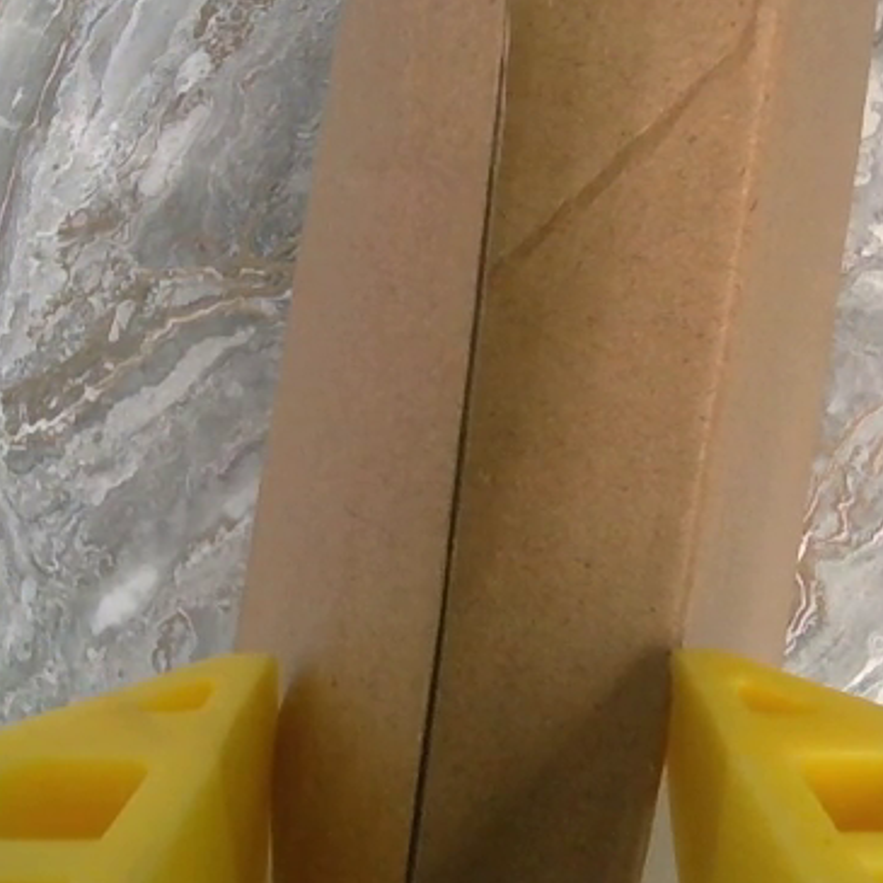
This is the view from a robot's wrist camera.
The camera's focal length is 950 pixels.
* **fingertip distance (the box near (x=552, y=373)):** 3.4 centimetres
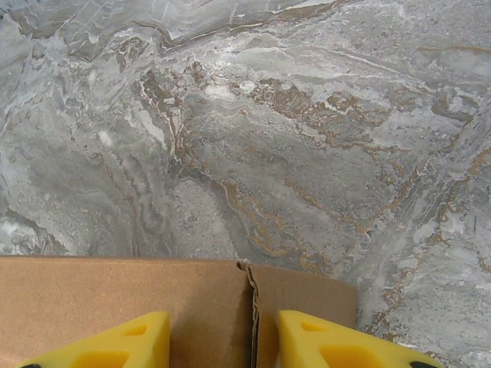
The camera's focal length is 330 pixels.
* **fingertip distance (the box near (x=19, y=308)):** 9.6 centimetres
